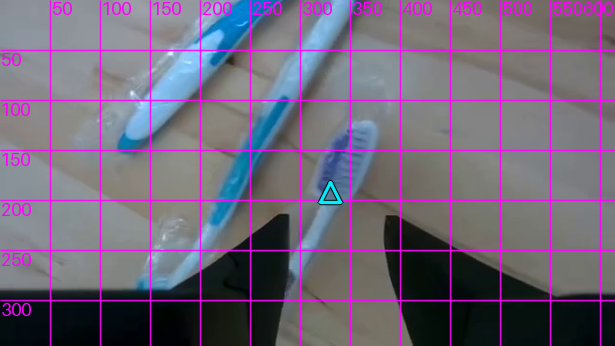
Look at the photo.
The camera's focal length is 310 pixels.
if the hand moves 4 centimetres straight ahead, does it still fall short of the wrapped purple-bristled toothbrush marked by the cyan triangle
no
